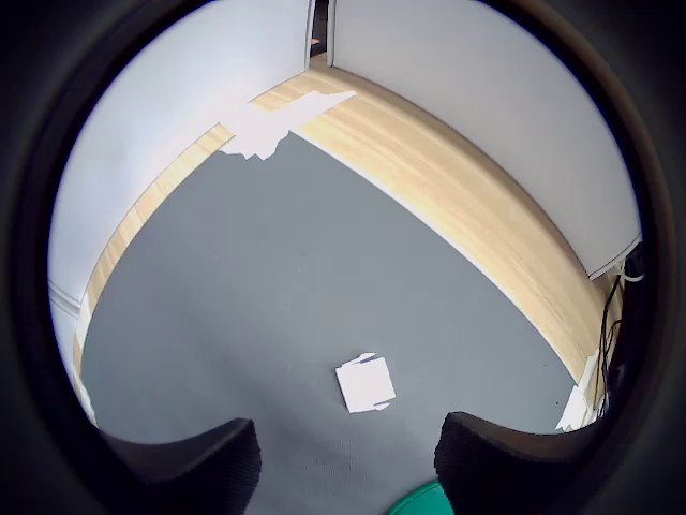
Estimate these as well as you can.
[request] how much further back is the spot at pixel column 546, row 304 compared to the terminal near column 364, row 382
A: 8 inches
B: 2 inches
C: 1 inch
D: 4 inches
[reply] C
[request] Seen from the camera, which is farther off, the spot at pixel column 258, row 179 or the spot at pixel column 451, row 401?
A: the spot at pixel column 258, row 179
B: the spot at pixel column 451, row 401
[reply] A
[request] is the camera less than 20 inches away from the spot at pixel column 506, row 204
A: Yes
B: No
[reply] A
[request] What's the z-distance of the spot at pixel column 415, row 93 from the camera?
A: 15 inches
B: 51 inches
C: 8 inches
D: 28 inches
[reply] C
[request] What's the camera depth reading for the spot at pixel column 352, row 382?
A: 5 inches
B: 11 inches
C: 8 inches
[reply] A
[request] depth of the spot at pixel column 427, row 99
A: 14 inches
B: 8 inches
[reply] B
[request] what's the real distance the spot at pixel column 506, row 204 to the terminal near column 364, row 382
A: 19 inches
B: 9 inches
C: 13 inches
D: 6 inches
[reply] D
